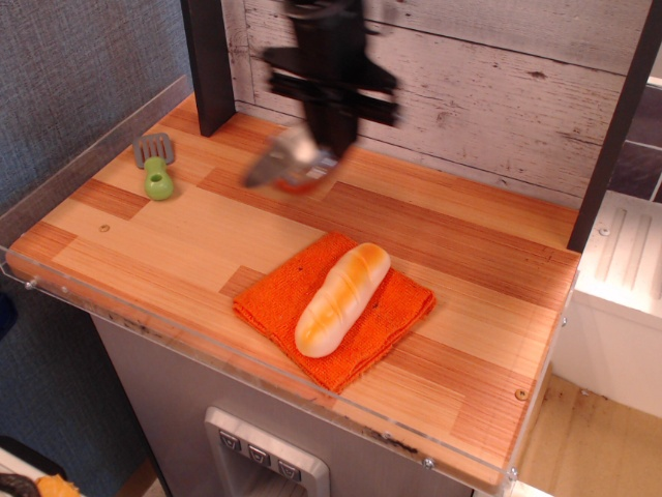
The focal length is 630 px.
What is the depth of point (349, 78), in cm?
38.9
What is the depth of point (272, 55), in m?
0.417
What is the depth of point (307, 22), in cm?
35.5
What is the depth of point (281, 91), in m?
0.432
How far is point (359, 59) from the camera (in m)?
0.401
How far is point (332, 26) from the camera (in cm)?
36.2
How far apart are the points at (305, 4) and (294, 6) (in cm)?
0.8
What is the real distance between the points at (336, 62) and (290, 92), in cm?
5.8
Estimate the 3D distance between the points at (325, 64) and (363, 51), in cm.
3.5
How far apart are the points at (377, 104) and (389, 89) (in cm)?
2.3
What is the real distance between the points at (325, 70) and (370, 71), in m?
0.029
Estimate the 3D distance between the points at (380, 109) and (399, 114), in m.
0.013
